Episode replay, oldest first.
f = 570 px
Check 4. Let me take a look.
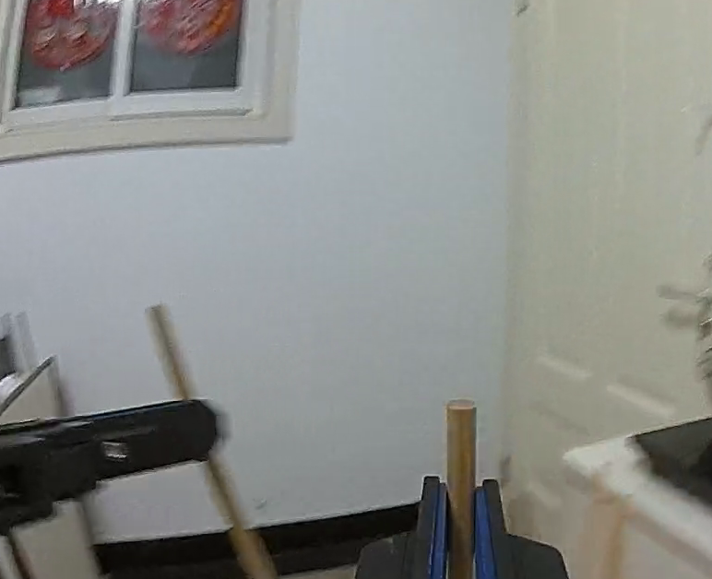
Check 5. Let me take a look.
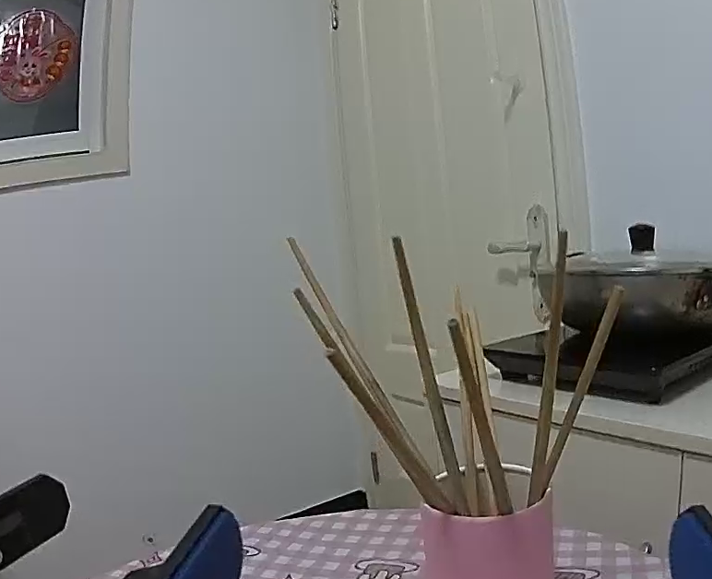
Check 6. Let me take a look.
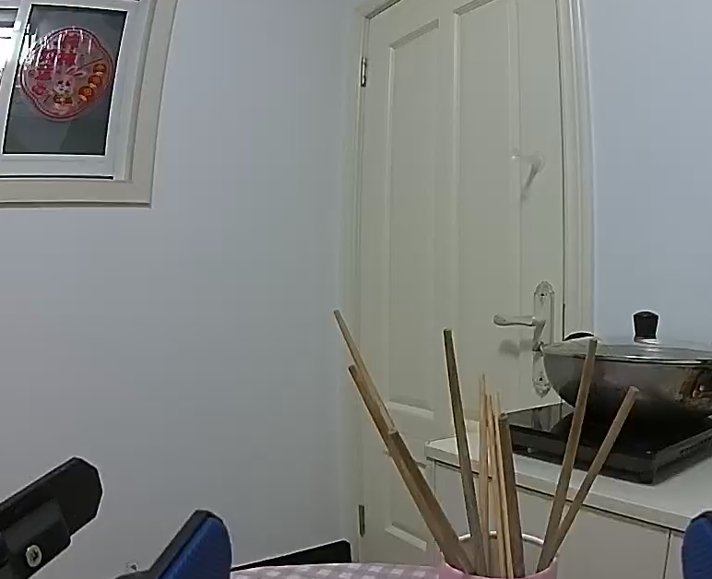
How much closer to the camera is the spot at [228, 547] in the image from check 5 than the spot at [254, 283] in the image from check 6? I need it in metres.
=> 1.69 meters
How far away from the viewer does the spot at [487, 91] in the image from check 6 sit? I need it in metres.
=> 1.41 meters
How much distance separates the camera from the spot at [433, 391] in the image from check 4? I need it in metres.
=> 1.77 meters
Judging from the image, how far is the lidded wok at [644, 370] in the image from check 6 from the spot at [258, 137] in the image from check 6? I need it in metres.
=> 1.48 meters
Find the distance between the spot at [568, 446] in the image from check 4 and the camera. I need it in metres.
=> 1.44 meters
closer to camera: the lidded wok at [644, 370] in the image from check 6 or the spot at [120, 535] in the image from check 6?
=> The lidded wok at [644, 370] in the image from check 6
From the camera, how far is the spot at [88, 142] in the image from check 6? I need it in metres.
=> 1.60 meters
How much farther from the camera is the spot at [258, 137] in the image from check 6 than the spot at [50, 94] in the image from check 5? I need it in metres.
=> 0.30 meters
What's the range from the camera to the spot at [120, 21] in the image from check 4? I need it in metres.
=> 1.50 meters
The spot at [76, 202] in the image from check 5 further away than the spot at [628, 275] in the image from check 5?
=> Yep
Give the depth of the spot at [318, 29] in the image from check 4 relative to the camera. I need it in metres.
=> 1.56 meters
